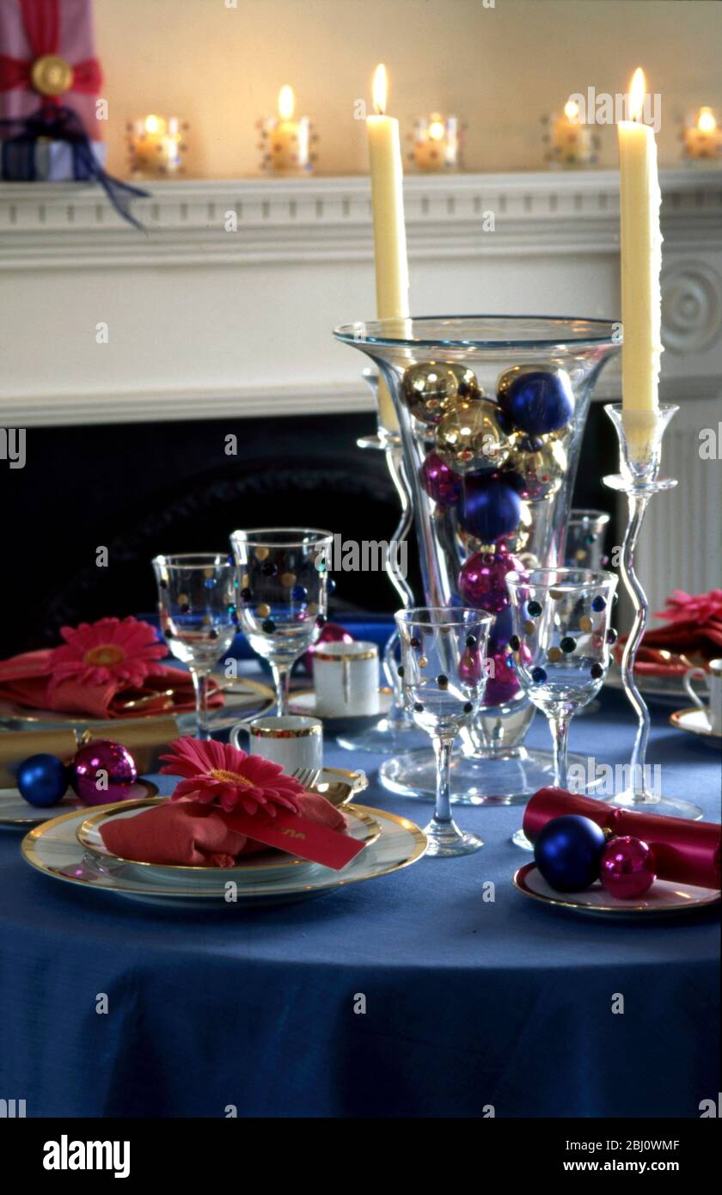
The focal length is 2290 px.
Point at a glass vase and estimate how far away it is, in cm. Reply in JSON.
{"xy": [486, 495], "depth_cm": 169.0}
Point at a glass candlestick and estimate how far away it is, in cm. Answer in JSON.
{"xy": [639, 499], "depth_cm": 168.2}
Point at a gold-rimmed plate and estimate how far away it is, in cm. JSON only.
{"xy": [223, 895], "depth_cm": 143.8}
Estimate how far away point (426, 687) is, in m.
1.521
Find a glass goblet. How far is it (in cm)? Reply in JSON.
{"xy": [559, 644], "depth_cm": 153.6}
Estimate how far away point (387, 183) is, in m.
1.835
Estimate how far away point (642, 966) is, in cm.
135.8
